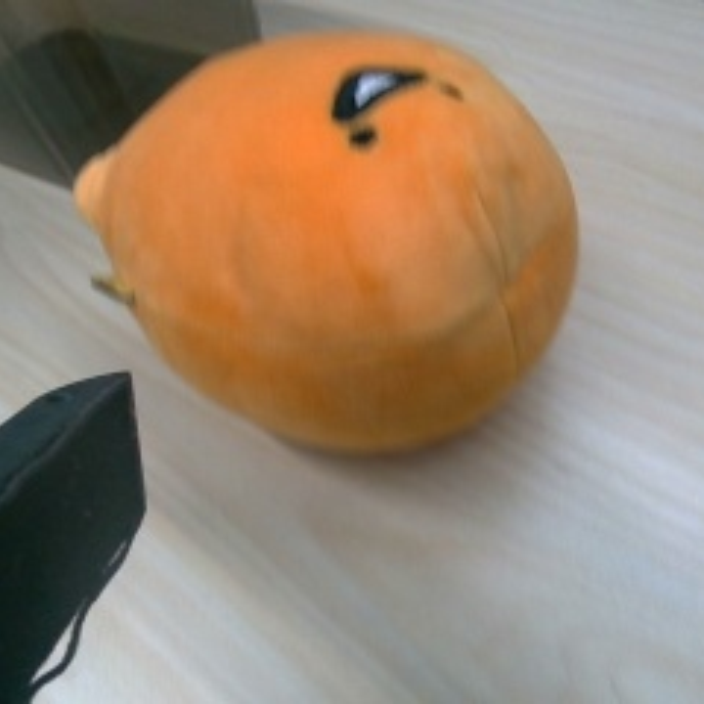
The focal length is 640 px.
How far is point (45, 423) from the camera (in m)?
0.07
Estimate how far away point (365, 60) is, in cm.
16.0
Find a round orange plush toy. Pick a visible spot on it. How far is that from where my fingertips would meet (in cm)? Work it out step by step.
Where the fingertips would meet: pixel (430, 388), depth ~ 11.2 cm
Round orange plush toy: pixel (327, 203), depth ~ 13.9 cm
Forward = object depth - fingertip depth = 13.9 - 11.2 = 2.7 cm
Right of the fingertips ~ -2.0 cm
Down from the fingertips ~ -3.9 cm
Straight-line distance = sqrt(forward**2 + right**2 + down**2) = sqrt(2.7**2 + (-2.0)**2 + (-3.9)**2) = 5.1 cm
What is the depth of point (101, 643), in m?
0.18
